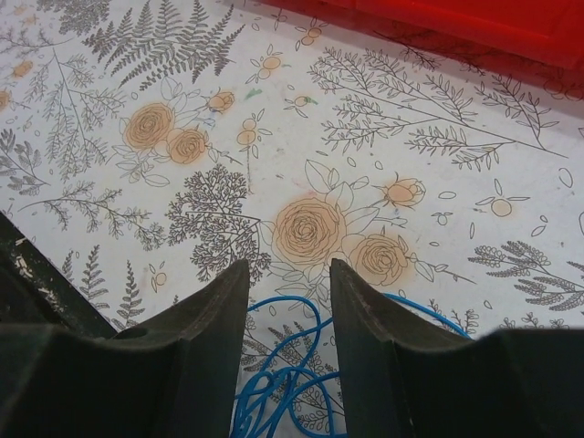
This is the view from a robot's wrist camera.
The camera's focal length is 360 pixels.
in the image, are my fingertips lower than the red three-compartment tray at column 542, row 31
Yes.

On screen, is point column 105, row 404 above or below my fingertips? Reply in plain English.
Point column 105, row 404 appears below the fingertips in the image.

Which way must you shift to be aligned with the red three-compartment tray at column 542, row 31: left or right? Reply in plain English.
I'd say right.

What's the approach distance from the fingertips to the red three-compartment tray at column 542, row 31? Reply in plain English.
About 9.3 cm along the axis.

